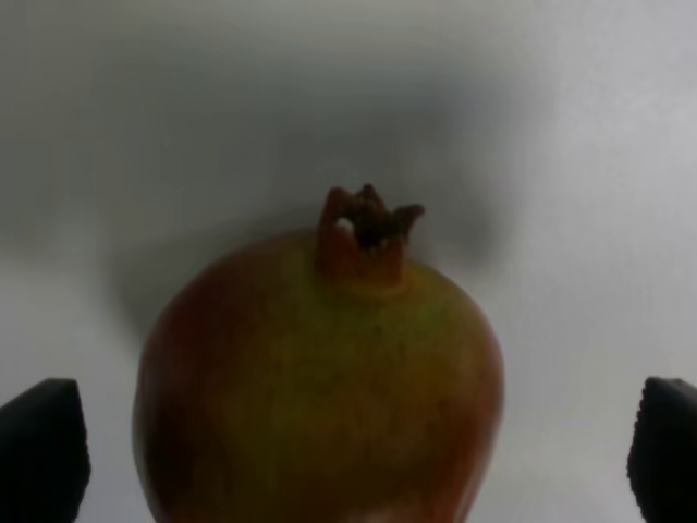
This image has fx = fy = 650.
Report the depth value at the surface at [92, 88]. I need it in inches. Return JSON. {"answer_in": 5.7}
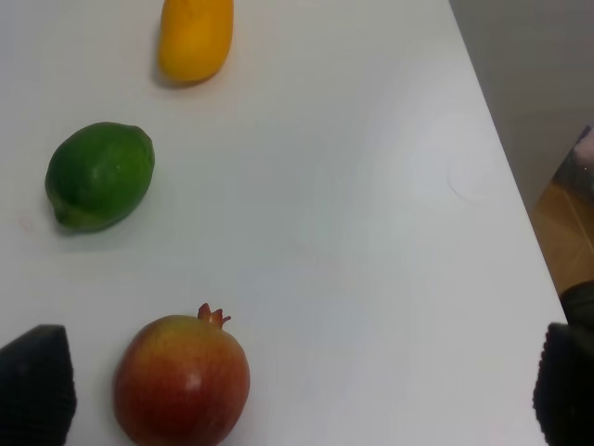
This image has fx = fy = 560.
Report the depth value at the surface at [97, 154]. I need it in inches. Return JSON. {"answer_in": 14.5}
